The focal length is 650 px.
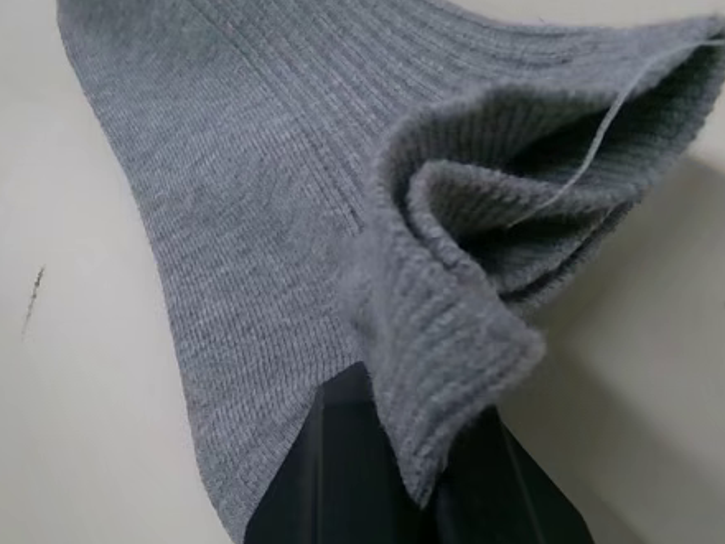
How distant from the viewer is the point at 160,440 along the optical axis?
0.118 meters

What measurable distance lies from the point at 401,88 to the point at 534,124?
47 mm

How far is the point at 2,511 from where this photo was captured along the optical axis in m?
0.132

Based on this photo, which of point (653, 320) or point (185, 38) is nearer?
point (653, 320)

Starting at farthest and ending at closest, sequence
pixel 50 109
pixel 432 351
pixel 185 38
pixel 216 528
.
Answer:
pixel 50 109
pixel 185 38
pixel 216 528
pixel 432 351

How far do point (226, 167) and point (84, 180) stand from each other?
57mm

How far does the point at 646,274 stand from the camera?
96 millimetres

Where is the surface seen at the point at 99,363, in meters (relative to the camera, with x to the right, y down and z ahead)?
(-0.057, 0.020, 0.136)

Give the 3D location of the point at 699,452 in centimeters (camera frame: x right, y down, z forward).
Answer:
(4.4, 2.4, 8.4)

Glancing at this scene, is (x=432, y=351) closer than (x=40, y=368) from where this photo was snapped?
Yes

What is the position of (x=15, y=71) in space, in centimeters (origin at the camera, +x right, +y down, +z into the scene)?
(-11.6, -6.7, 21.3)

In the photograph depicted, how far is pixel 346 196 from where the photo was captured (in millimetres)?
112

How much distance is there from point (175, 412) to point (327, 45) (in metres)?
0.081

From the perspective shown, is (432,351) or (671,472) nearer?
(432,351)

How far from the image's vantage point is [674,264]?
3.74 inches

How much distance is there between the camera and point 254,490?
98mm

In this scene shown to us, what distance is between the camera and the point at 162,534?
0.361ft

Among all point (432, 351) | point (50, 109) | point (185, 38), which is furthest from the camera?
point (50, 109)

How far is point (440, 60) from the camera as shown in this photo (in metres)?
0.120

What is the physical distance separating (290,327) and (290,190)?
0.027 metres

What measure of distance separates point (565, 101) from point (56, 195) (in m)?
0.141

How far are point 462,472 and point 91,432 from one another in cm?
9.3

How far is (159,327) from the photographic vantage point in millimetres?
131
